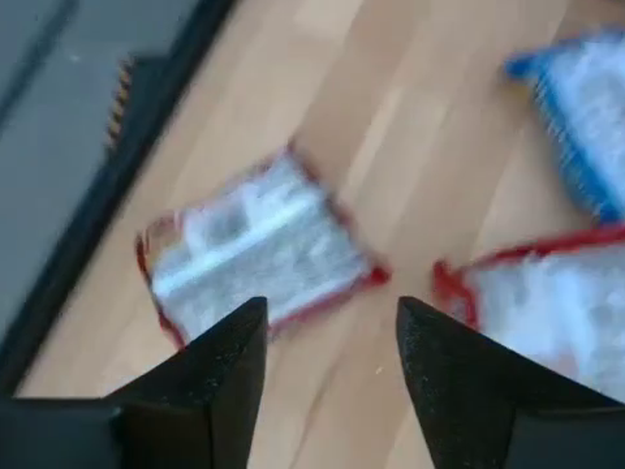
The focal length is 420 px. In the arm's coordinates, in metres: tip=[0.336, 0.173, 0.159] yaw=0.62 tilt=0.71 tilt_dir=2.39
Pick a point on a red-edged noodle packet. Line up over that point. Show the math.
Red-edged noodle packet: pixel (255, 248)
Going straight down, the gripper lands at: (355, 358)
Offset right in the picture ≈ -0.056 m
Offset up in the picture ≈ 0.065 m
Picture right, in the arm's axes = (cos(yaw), sin(yaw)) = (cos(0.62), sin(0.62)) = (0.814, 0.581)
Picture up, in the arm's axes = (-sin(yaw), cos(yaw)) = (-0.581, 0.814)
Move = offset right · picture right + offset up · picture up = -0.056 · (0.814, 0.581) + 0.065 · (-0.581, 0.814) = (-0.083, 0.020) m
Goal = tip + move = (0.336, 0.173) + (-0.083, 0.020) = (0.253, 0.193) m
Length of the move = √((-0.083)² + 0.020²) = 0.085 m
Lined up before the move (within 0.02 m)? 0.085 ≥ 0.02, so no
